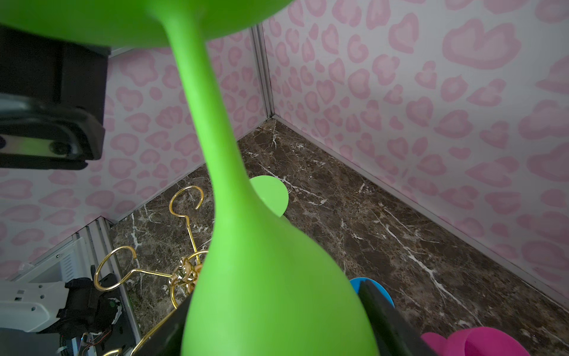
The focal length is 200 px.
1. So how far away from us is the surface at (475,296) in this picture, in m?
I'd say 0.434 m.
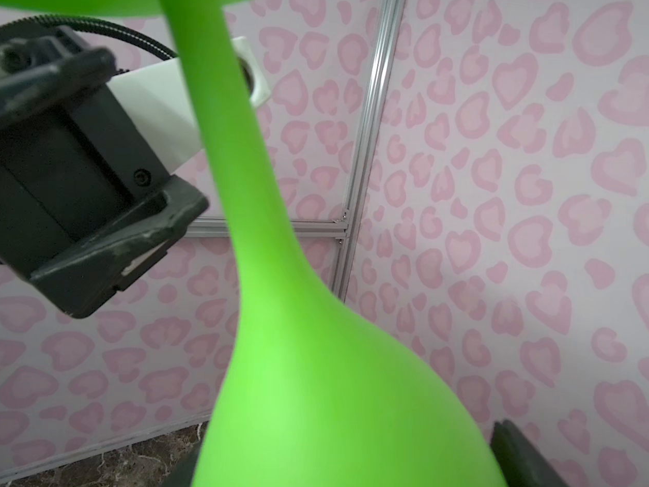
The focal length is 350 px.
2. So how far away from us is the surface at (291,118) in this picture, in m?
I'd say 0.698 m.
